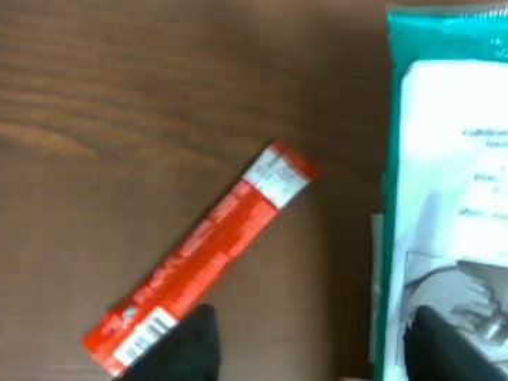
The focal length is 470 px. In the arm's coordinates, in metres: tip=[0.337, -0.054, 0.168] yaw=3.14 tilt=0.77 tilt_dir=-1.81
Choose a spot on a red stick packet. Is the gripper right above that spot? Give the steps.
Red stick packet: at (151, 310)
Going straight down, the gripper lands at: (233, 311)
Error right in the picture ≈ -0.044 m
Error up in the picture ≈ 0.001 m
Picture right, in the arm's axes = (cos(yaw), sin(yaw)) = (cos(3.14), sin(3.14)) = (-1.000, 0.002)
Picture up, in the arm's axes = (-sin(yaw), cos(yaw)) = (-0.002, -1.000)
Move = error right × picture right + error up × picture up = -0.044 × (-1.000, 0.002) + 0.001 × (-0.002, -1.000) = (0.044, -0.001) m
Goal = tip + move = (0.337, -0.054) + (0.044, -0.001) = (0.381, -0.055) m
Length of the move = √(0.044² + (-0.001)²) = 0.044 m
Lined up (within 0.02 m)? 0.044 ≥ 0.02, so no
